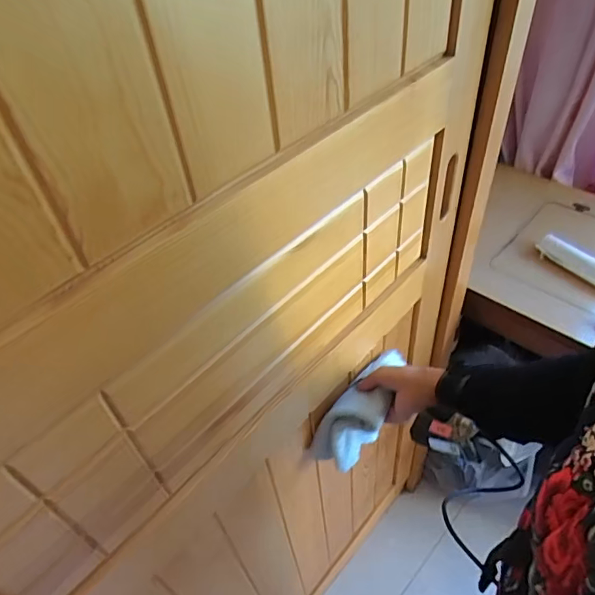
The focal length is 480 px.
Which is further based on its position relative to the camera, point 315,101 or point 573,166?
point 573,166

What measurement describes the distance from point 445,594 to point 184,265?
4.019ft

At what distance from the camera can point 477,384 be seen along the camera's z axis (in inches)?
20.55

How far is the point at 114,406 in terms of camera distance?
355 millimetres

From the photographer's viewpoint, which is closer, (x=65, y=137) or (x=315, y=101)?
(x=65, y=137)

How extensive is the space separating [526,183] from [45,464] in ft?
3.66

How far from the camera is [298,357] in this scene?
0.54 meters

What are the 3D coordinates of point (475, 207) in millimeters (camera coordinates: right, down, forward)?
(268, -136, 727)

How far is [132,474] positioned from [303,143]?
309 mm

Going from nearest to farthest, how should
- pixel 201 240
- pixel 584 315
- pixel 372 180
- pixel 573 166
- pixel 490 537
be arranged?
pixel 201 240
pixel 372 180
pixel 584 315
pixel 573 166
pixel 490 537

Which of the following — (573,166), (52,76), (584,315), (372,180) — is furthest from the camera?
(573,166)

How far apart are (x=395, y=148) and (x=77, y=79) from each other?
1.089ft

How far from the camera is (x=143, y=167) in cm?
29.0

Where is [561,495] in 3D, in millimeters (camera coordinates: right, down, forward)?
(141, 106, 258)

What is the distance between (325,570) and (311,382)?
0.72 metres

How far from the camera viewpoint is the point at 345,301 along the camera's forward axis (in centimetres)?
56.9

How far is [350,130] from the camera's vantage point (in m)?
0.42

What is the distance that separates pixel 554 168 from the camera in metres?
1.10

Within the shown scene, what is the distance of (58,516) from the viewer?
364 millimetres

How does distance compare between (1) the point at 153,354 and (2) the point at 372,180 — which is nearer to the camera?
(1) the point at 153,354

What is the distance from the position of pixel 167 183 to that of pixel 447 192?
1.486 ft

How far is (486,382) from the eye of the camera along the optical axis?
52.0 centimetres

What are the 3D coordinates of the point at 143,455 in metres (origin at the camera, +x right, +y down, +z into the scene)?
(-0.130, 0.134, 0.408)
